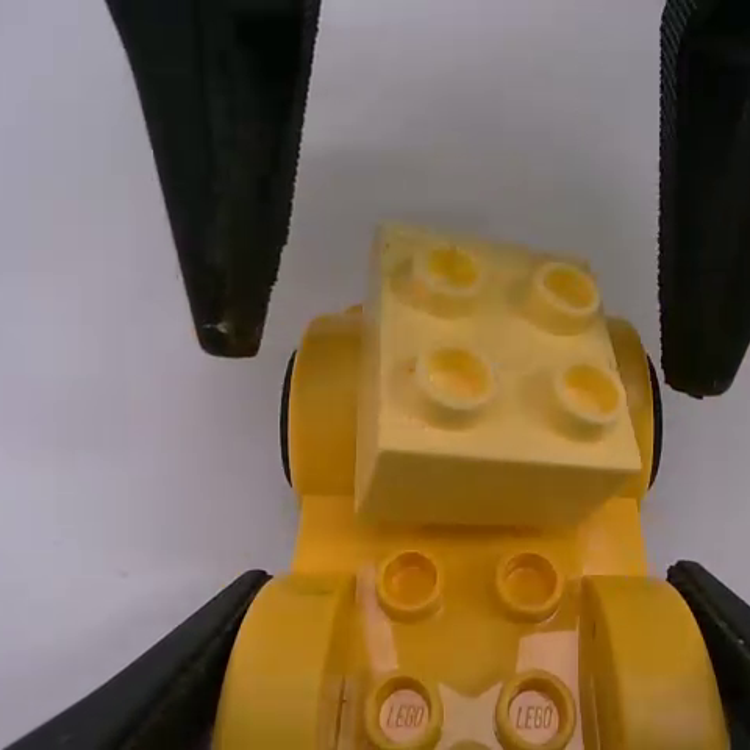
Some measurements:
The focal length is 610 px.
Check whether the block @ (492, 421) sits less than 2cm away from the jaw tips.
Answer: No.
